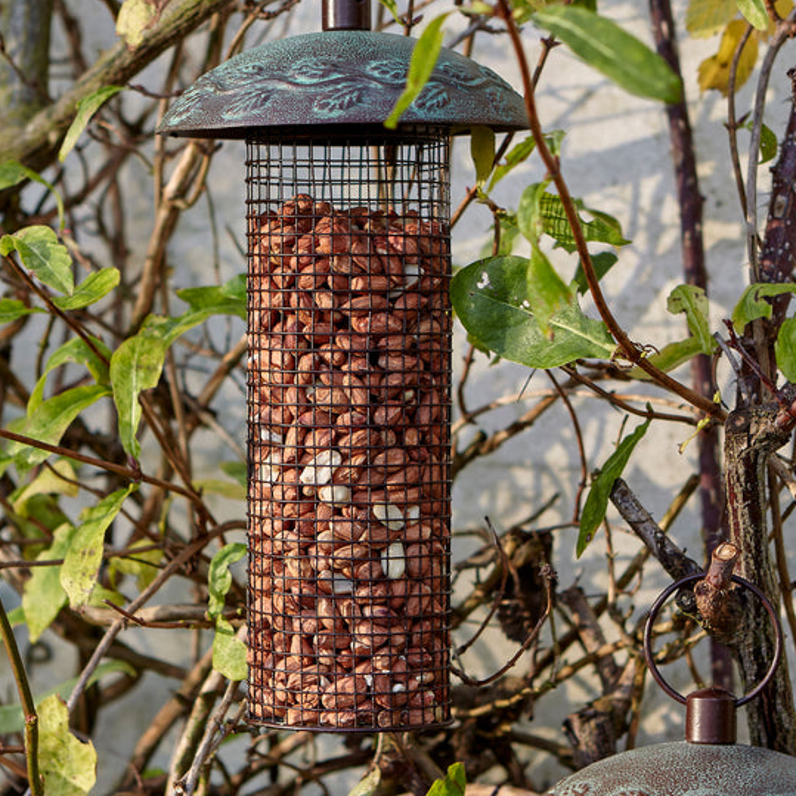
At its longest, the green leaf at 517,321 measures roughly 0.071 m.
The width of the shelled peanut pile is 0.083 m.
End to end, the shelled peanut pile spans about 0.218 m.
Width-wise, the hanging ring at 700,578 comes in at 0.053 m.
